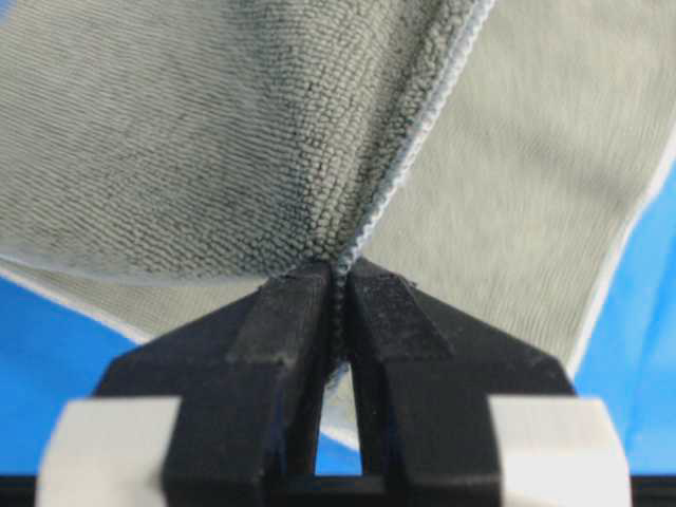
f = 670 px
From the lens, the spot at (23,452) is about 23 centimeters away.
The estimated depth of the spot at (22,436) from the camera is 23 centimeters.
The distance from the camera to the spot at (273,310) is 10 centimeters.
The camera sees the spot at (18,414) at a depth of 24 centimeters.
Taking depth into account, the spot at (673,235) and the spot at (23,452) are 25 centimeters apart.
